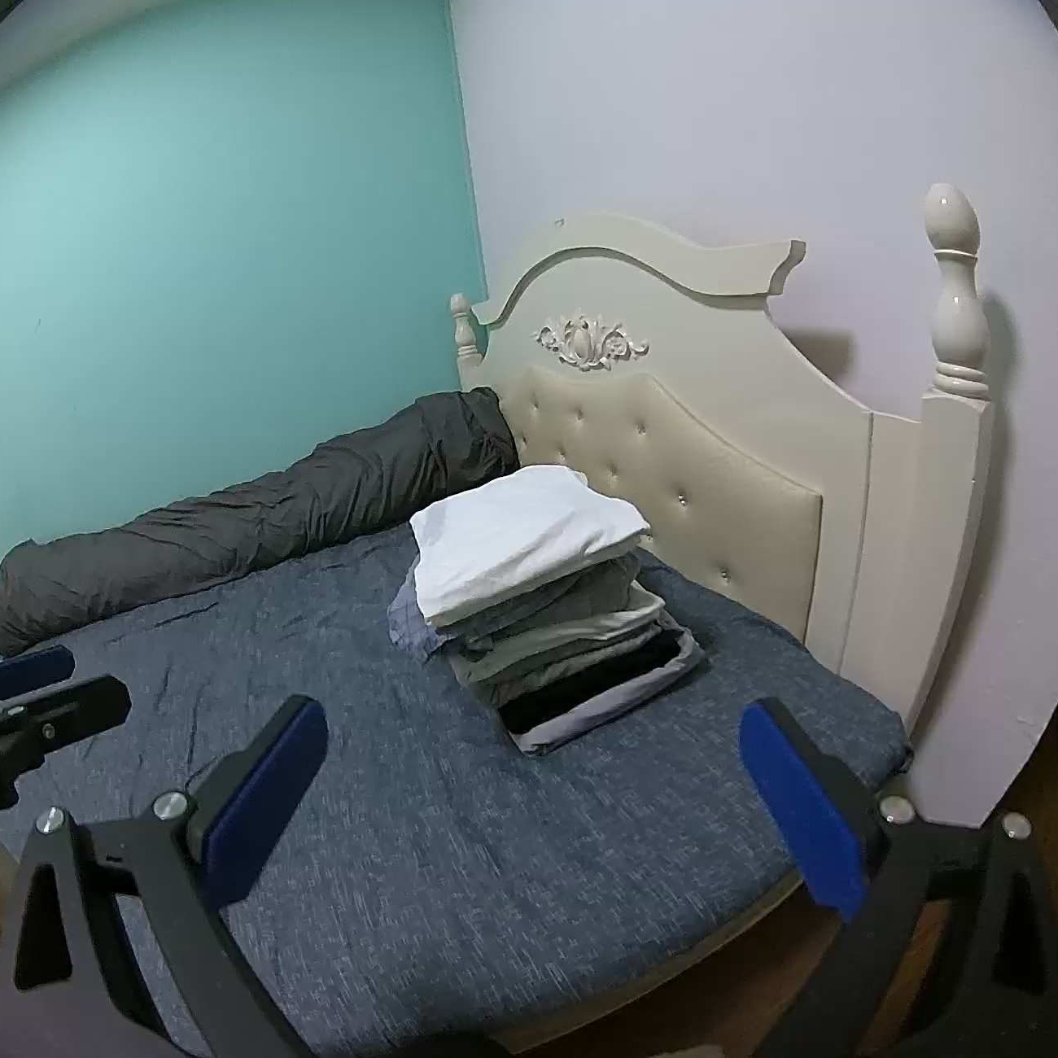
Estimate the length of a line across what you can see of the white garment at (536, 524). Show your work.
True span ~ 24.1 cm
Opposite edges: (415, 574), (605, 496)
Apparent span = sqrt((605 - 415)**2 + (574 - 496)**2) = 205 px
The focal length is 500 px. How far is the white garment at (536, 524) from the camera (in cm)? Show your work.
Depth = focal length * true span / apparent span = 500 * 24.1 / 205 = 58.8 cm
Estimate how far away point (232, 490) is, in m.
1.294
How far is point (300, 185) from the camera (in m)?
1.108
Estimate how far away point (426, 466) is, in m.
1.313
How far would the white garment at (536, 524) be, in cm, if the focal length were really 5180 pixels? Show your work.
Depth = focal length * true span / apparent span = 5180 * 24.1 / 205 = 609.0 cm
